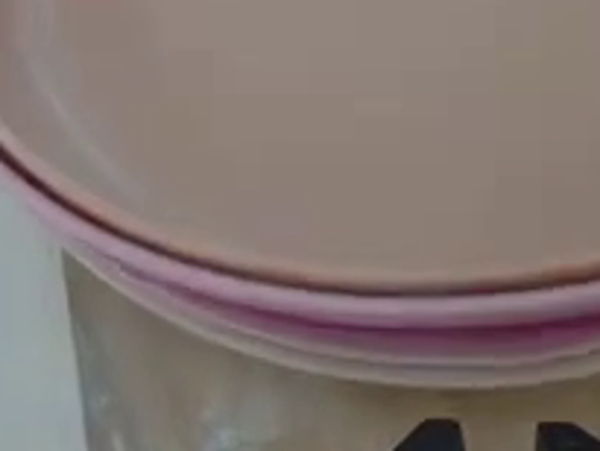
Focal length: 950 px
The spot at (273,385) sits 0.167 metres from the camera.
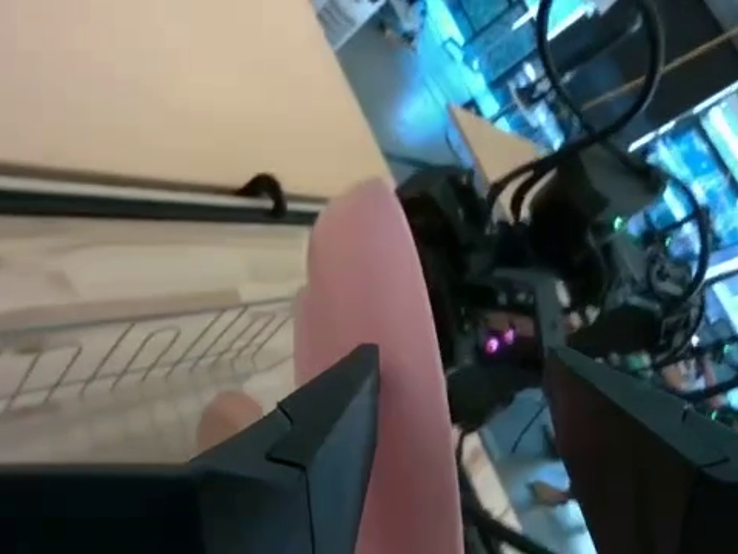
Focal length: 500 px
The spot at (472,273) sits 0.289 metres from the camera.
